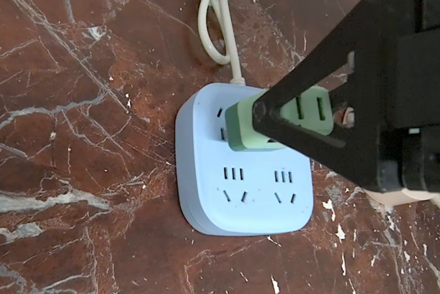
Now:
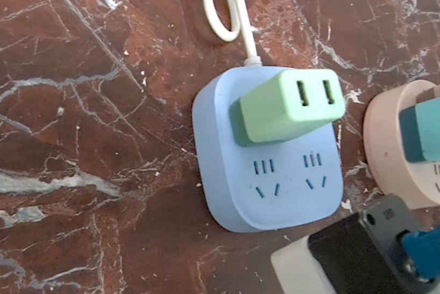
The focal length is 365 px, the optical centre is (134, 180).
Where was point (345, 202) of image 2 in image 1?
[326, 202]
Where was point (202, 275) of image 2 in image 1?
[190, 277]
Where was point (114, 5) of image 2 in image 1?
[99, 36]
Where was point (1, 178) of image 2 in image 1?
[2, 199]
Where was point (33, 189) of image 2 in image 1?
[30, 207]
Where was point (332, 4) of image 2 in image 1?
[307, 16]
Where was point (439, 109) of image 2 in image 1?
hidden
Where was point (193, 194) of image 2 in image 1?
[178, 203]
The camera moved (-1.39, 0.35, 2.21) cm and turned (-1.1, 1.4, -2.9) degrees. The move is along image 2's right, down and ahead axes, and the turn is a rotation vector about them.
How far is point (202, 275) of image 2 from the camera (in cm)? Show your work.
Match in image 1: (190, 277)
Lens distortion: small, but non-square pixels can throw off triangulation
Estimated depth: about 23.1 cm
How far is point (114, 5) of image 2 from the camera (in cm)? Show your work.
Match in image 1: (99, 36)
Lens distortion: small, but non-square pixels can throw off triangulation
Estimated depth: about 23.6 cm
